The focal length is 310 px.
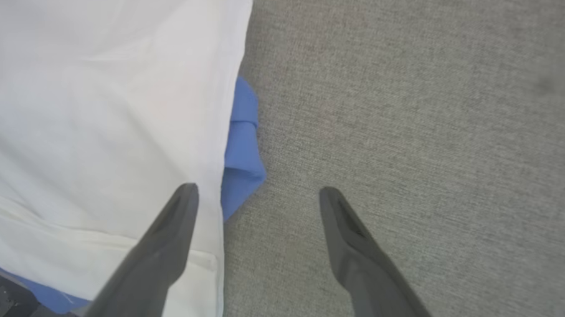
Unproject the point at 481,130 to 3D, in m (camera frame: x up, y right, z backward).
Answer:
(0.012, 0.086, -0.142)

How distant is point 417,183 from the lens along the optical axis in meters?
0.145

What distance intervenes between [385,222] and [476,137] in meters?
0.053

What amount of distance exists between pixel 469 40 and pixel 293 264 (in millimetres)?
129

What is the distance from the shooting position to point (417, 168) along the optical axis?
0.476ft

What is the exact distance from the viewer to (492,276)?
0.453 ft

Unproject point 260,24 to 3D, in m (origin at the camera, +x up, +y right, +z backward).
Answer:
(0.069, -0.011, -0.158)

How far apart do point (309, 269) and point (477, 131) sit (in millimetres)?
96

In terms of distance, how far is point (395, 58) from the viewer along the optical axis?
0.491 feet

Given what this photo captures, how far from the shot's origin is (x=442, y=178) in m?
0.143

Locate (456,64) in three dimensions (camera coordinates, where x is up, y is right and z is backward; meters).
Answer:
(0.042, 0.077, -0.146)

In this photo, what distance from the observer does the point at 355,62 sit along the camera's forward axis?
15.2cm

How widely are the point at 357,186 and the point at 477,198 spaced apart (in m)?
0.050

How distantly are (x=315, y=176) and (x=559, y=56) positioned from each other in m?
0.116

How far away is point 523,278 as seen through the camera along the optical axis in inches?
5.38

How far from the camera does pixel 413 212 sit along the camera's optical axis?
0.472 ft

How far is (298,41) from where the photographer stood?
0.511ft

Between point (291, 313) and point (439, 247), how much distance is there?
0.239ft
